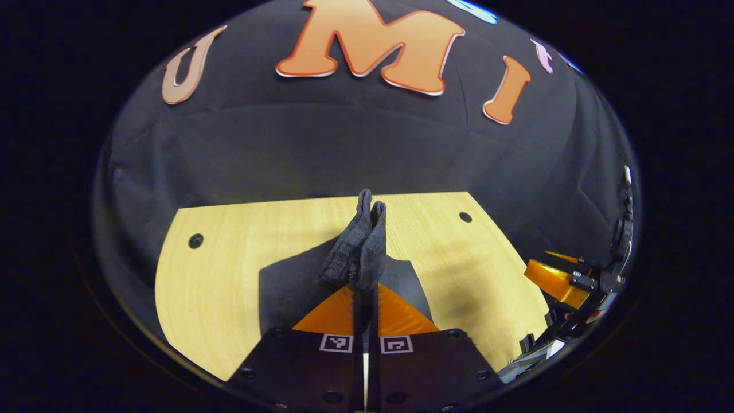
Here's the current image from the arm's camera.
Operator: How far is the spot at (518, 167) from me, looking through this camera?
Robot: 57.6 cm
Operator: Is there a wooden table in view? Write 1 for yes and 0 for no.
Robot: 1
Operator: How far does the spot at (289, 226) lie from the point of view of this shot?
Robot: 50.9 cm
